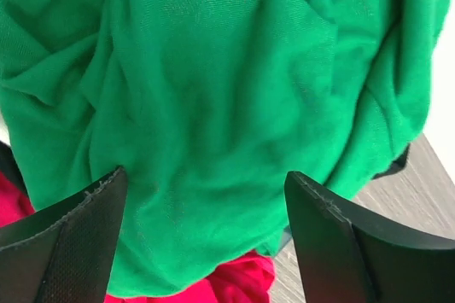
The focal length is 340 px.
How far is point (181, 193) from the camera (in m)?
0.153
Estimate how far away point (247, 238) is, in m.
0.176
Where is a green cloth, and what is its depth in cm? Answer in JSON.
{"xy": [213, 61], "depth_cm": 13.1}
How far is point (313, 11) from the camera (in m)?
0.137
